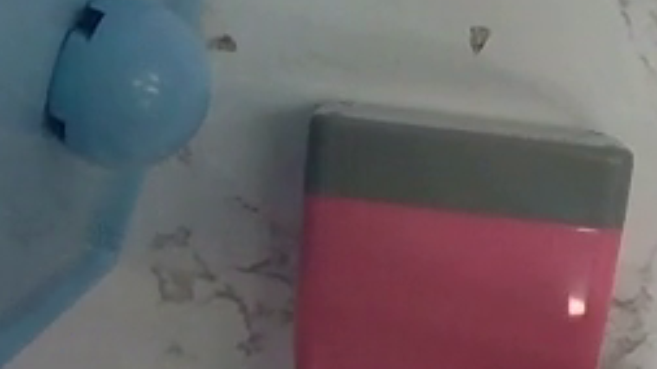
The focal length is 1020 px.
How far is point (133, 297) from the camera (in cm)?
16.0
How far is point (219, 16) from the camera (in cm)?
14.9
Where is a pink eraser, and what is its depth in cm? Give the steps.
Position in the image: (460, 320)
Opposite edges: (297, 287), (606, 322)
Span in the image = √((606 − 297)² + (322 − 287)²) = 311 px
True span ≈ 4.2 cm
Depth = focal length × true span / span in the image = 1020 × 4.2 / 311 = 13.8 cm
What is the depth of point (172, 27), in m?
0.112
